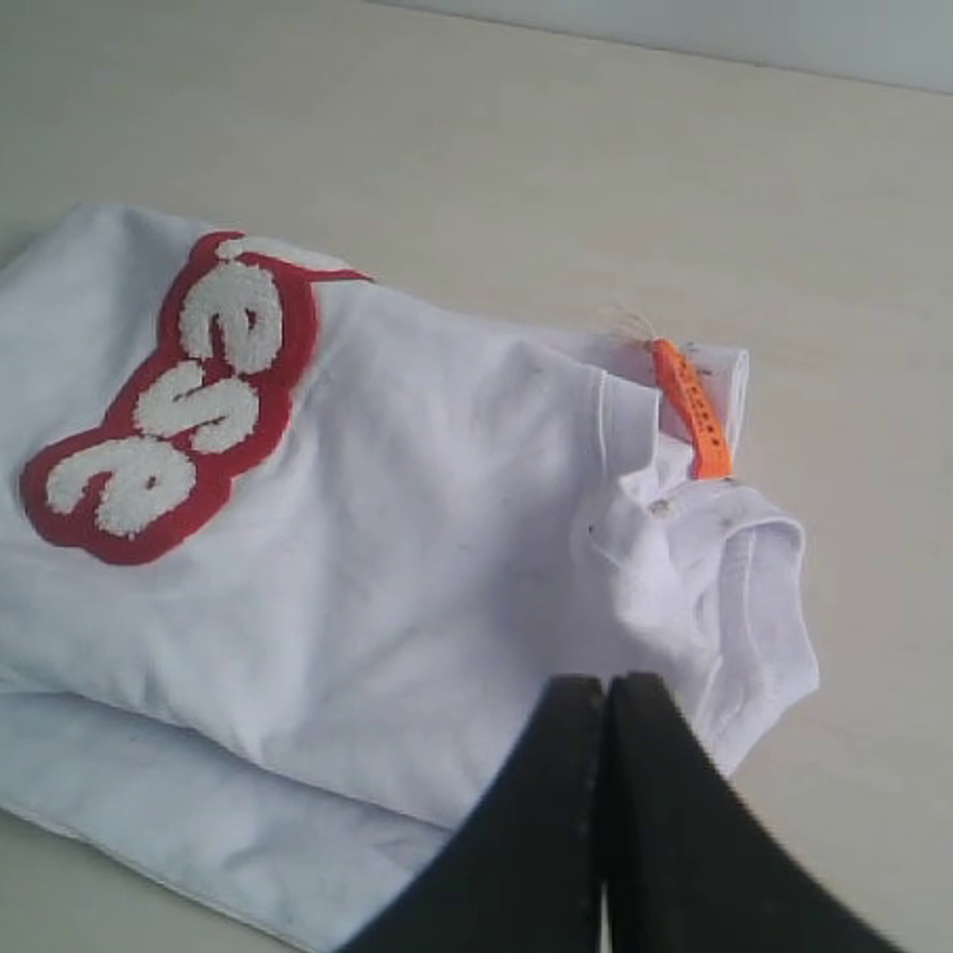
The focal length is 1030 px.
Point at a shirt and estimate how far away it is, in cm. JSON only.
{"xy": [432, 569], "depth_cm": 32.3}
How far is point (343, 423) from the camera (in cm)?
34.7
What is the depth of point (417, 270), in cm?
45.5
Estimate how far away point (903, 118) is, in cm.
51.3
